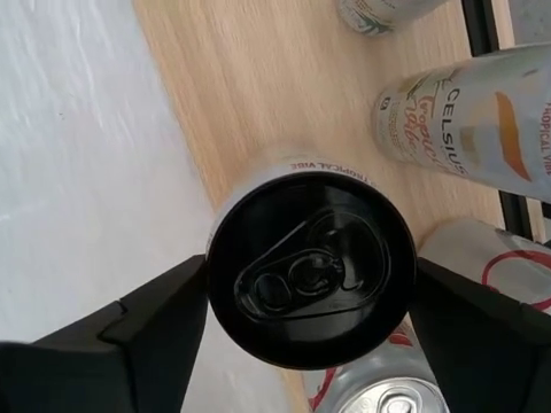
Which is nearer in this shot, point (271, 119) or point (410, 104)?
point (410, 104)

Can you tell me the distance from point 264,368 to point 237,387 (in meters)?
0.031

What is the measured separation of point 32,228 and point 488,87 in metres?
0.319

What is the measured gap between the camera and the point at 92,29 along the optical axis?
26.9 centimetres

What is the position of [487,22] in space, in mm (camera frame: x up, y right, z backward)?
(123, 142, -248)

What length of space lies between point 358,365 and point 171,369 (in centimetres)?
10.3

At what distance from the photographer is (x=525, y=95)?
4.47 inches

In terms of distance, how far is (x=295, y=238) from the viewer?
96 millimetres

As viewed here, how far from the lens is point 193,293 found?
0.088 meters

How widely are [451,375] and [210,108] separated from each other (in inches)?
8.11

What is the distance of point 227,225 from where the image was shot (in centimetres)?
9.4

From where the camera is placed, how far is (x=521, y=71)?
120mm

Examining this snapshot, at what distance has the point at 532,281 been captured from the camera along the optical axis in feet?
0.560

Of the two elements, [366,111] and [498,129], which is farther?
[366,111]

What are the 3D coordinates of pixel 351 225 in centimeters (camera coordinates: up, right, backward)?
(-0.5, 1.9, -9.5)

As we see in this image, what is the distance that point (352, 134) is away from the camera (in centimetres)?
25.1

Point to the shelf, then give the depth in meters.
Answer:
[246,93], 0.241 meters

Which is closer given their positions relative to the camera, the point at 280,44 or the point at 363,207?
the point at 363,207
